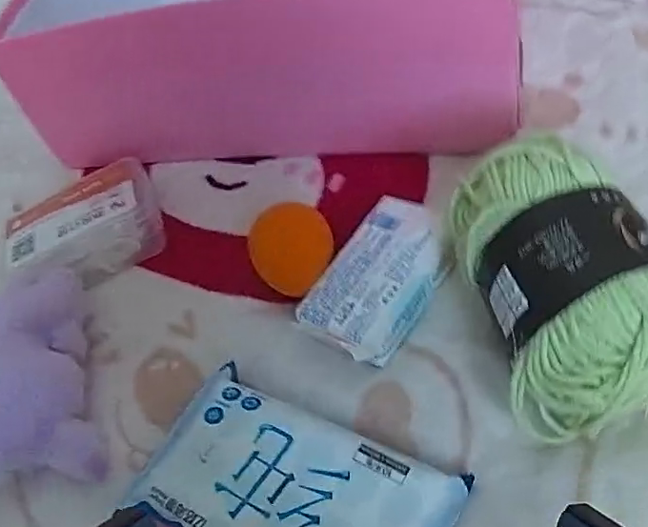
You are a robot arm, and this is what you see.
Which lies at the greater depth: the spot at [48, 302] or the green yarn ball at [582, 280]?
the spot at [48, 302]
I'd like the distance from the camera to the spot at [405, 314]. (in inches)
12.1 in
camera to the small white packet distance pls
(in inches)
12.2 in
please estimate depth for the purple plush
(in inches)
11.4 in
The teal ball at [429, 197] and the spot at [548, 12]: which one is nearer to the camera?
I can't answer that: there isn't a teal ball in the photo.
